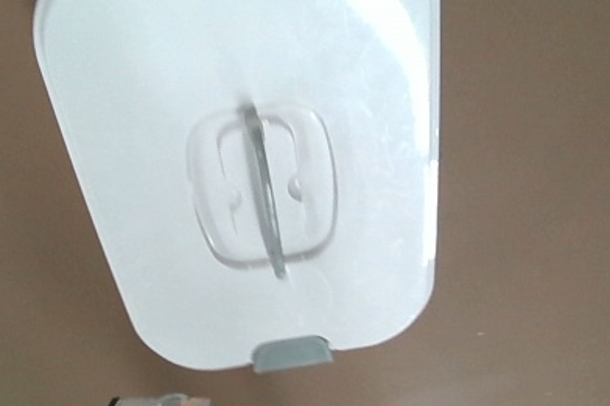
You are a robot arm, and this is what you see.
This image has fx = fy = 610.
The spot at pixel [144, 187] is 6.0 in above the tabletop.
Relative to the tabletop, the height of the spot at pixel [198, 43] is 6.0 in.
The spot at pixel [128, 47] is 6.0 in above the tabletop.
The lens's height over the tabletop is 20.0 in.
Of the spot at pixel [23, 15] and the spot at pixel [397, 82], the spot at pixel [23, 15] is lower.
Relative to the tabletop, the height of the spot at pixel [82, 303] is 0.0 in.
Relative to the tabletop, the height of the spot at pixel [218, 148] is 6.0 in.
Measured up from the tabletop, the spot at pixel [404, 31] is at 6.0 in.
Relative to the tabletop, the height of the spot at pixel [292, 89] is 6.0 in.
